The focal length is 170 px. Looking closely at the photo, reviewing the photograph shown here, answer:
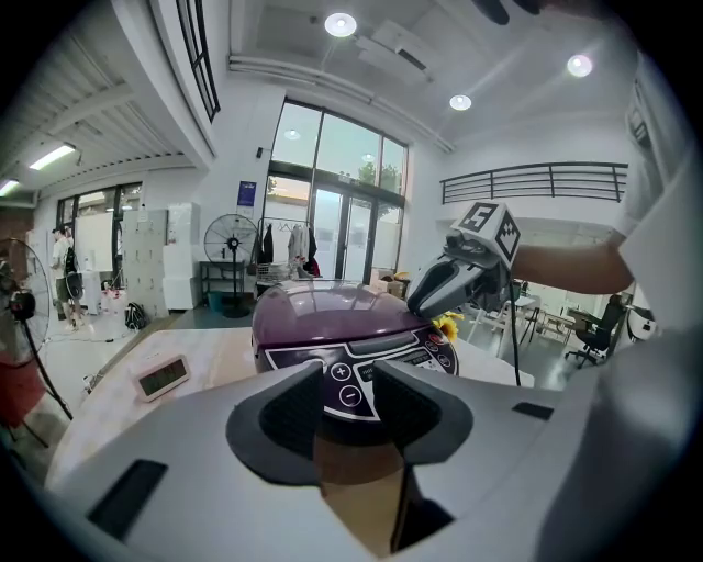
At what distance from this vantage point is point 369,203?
3.97m

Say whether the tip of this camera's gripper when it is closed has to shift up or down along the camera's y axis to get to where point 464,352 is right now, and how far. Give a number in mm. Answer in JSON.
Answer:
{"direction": "down", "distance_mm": 208}

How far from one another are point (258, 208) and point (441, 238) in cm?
522.2

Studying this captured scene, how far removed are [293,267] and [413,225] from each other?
344.6cm

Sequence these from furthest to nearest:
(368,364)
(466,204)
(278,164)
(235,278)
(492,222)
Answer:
1. (466,204)
2. (278,164)
3. (235,278)
4. (492,222)
5. (368,364)

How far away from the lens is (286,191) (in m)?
3.02

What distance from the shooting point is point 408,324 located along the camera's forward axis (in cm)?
18.7

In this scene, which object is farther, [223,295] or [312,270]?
[312,270]

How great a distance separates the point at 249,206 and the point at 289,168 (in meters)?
1.16

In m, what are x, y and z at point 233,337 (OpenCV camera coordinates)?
(-0.379, 0.186, 0.478)

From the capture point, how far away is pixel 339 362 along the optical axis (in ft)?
0.43

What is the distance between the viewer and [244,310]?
2.31m

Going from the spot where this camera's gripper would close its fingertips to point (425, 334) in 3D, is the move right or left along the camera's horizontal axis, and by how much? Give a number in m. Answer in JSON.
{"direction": "right", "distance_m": 0.086}

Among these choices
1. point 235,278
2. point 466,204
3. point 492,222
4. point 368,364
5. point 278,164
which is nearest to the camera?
point 368,364

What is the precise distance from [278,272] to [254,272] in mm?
462

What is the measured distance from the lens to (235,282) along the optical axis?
85.49 inches

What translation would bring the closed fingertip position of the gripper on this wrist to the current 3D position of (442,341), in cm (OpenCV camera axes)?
(10.6, 1.9, 6.8)

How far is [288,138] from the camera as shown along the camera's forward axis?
2755 millimetres

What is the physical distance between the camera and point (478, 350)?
0.52 meters

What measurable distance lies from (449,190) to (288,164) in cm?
462.9

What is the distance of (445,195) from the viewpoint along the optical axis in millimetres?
4441

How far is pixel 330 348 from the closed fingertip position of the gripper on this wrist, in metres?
0.03

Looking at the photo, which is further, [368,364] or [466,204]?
[466,204]

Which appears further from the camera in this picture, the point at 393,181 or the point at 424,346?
the point at 393,181

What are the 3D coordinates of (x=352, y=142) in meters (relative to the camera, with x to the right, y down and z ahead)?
(0.126, -3.478, 3.401)

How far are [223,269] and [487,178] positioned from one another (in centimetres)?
654.6

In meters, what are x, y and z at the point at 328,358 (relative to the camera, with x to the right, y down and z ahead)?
(-0.014, 0.059, 0.121)
